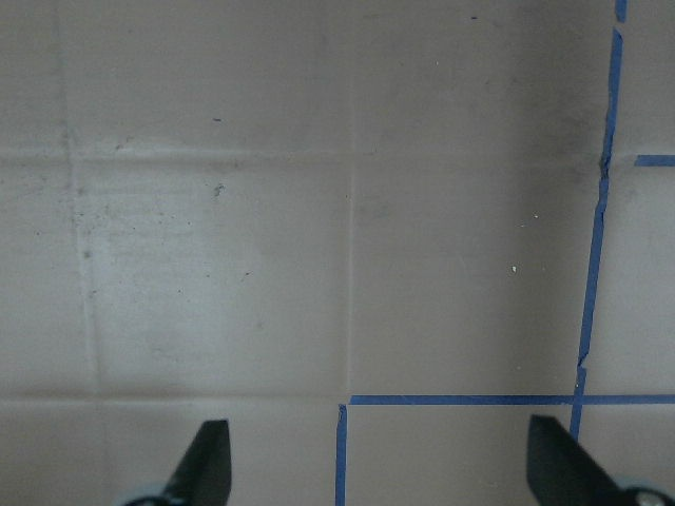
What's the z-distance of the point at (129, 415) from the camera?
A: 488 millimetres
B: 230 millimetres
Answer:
A
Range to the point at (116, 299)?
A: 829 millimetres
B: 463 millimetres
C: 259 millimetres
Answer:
B
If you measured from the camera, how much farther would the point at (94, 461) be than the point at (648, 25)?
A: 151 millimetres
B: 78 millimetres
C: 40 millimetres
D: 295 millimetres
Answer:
B
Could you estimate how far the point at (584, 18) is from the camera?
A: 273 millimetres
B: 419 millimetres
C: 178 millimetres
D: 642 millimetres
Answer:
B
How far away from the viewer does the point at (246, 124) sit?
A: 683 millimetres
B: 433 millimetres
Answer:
B
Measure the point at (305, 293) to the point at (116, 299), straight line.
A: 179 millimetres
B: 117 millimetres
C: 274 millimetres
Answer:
A
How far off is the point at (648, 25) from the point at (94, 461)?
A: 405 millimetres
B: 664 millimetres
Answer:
B
